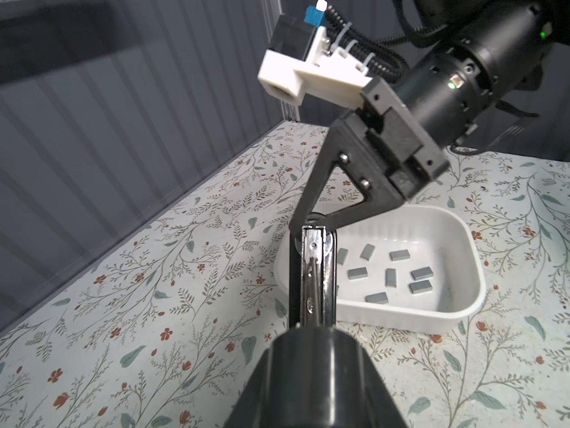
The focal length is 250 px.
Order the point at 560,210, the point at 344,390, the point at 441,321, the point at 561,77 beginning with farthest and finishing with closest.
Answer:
the point at 561,77
the point at 560,210
the point at 441,321
the point at 344,390

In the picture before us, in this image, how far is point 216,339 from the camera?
352 mm

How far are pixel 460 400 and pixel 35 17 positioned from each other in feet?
2.345

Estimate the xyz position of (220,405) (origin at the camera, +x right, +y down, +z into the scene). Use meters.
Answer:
(-0.071, 0.201, 0.295)

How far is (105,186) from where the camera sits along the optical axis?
535 mm

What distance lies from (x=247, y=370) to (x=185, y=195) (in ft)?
1.388

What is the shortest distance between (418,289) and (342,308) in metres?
0.122

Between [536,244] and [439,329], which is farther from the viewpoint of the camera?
[536,244]

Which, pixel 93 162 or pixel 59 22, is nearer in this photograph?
pixel 59 22

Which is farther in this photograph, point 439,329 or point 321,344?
point 439,329

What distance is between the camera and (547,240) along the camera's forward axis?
336 millimetres

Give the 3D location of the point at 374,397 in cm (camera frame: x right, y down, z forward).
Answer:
(2.5, 4.7, 6.7)

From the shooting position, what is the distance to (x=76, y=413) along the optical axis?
32.9cm

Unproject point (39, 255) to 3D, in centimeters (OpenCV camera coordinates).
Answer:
(-41.5, 6.7, 48.8)

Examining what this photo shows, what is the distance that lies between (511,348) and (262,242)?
1.207 feet

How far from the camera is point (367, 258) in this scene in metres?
0.378

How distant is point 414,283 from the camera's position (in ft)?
1.090

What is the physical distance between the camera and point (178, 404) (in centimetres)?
30.6

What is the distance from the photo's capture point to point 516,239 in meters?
0.349

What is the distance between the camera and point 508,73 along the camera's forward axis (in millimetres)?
145

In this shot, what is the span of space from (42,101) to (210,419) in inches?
19.53

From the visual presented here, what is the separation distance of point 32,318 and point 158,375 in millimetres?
271

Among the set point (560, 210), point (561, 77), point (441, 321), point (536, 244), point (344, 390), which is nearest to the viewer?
point (344, 390)
